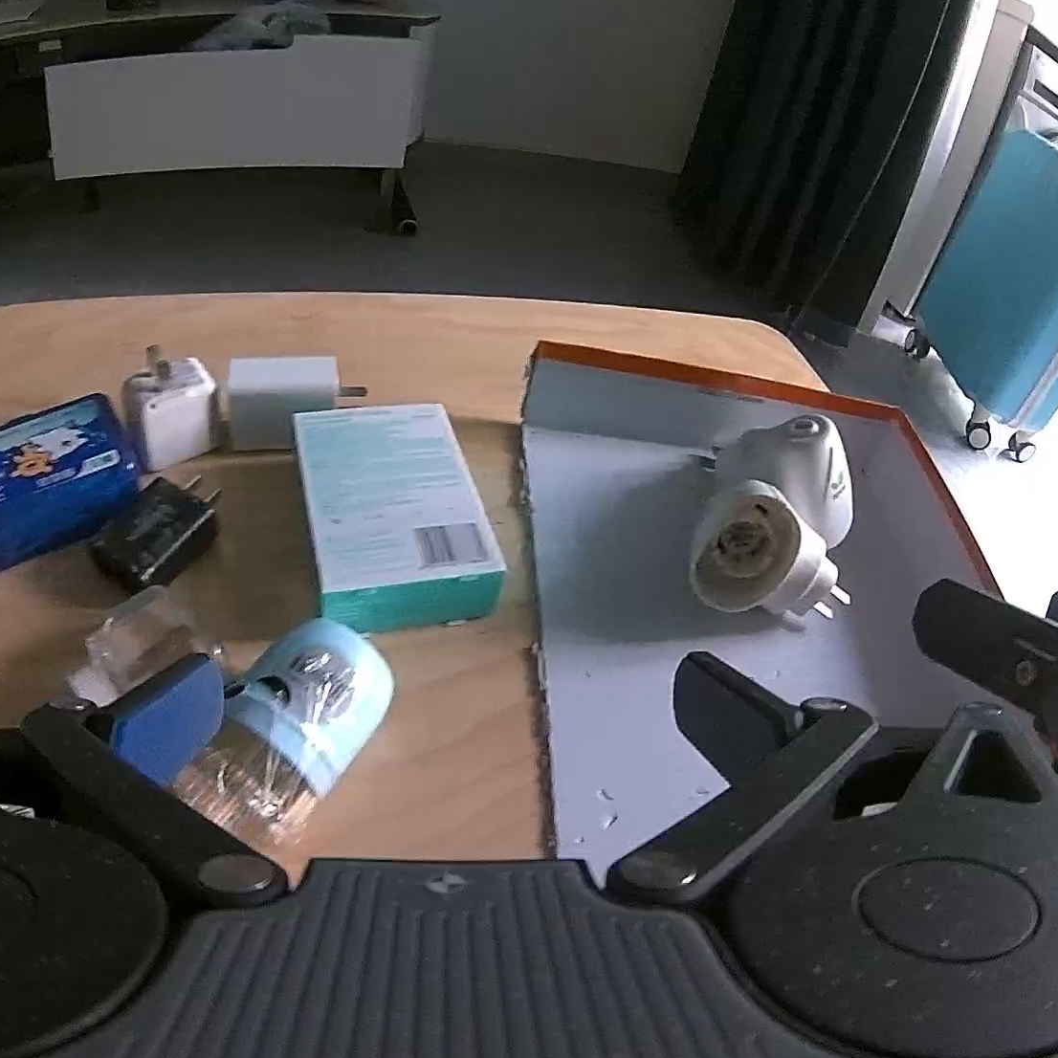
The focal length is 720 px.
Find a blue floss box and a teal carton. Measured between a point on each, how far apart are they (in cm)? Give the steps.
Blue floss box: at (31, 485), depth ≈ 24.8 cm
Teal carton: at (403, 537), depth ≈ 26.0 cm
Gap across the image ≈ 15.0 cm
Depth gap = 26.0 - 24.8 = 1.2 cm
Distance = √(gap across the image² + depth gap²) = √(15.0² + 1.2²) = 15.0 cm
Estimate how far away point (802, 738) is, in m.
0.082
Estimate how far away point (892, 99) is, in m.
0.850
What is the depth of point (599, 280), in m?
1.244
